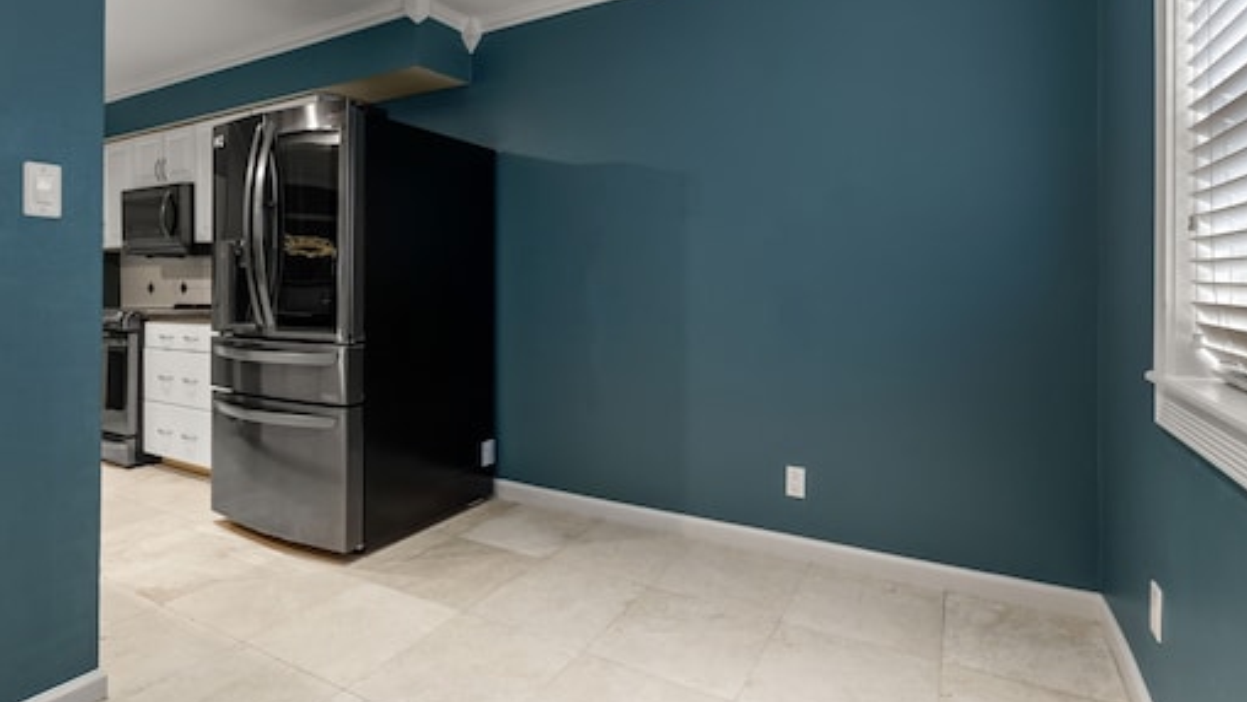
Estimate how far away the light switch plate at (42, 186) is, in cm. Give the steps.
Opposite edges: (42, 162), (42, 219)
Physical span ≈ 13.7 cm
Apparent span = 219 − 162 = 57 px
Focal length ≈ 660 px
Depth = focal length × physical span ÷ apparent span = 660 × 13.7 ÷ 57 = 158.6 cm
